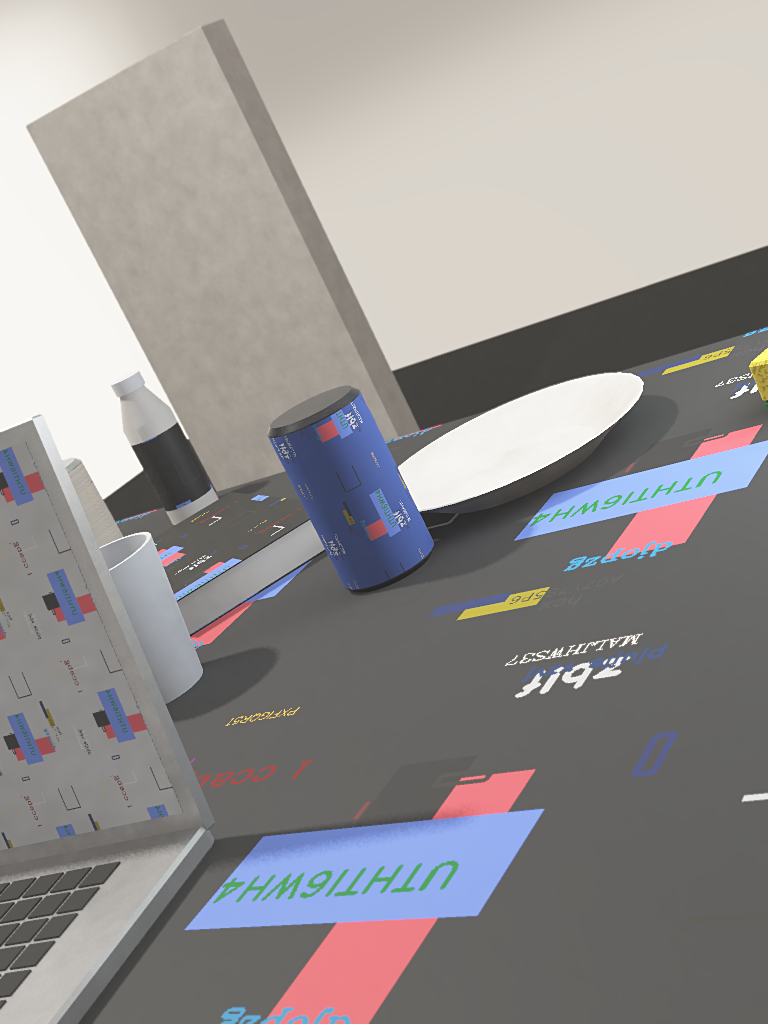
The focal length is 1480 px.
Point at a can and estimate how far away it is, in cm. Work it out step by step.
Location: (351, 489)
Endpoints: (307, 399), (397, 581)
Apparent size = √((397 − 307)² + (581 − 399)²) = 203 px
Real size ≈ 13.2 cm
Depth = focal length × real size / apparent size = 1480 × 13.2 / 203 = 96.2 cm
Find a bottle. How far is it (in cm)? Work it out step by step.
Location: (162, 449)
Endpoints: (137, 456), (183, 432)
Apparent size = √((183 − 137)² + (456 − 432)²) = 52 px
Real size ≈ 4.8 cm
Depth = focal length × real size / apparent size = 1480 × 4.8 / 52 = 136.6 cm
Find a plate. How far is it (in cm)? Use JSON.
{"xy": [518, 445], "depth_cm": 109.8}
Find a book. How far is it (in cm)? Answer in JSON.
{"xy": [234, 553], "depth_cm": 108.5}
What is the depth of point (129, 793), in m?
0.721
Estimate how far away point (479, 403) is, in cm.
531.6
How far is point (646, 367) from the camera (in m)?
1.153
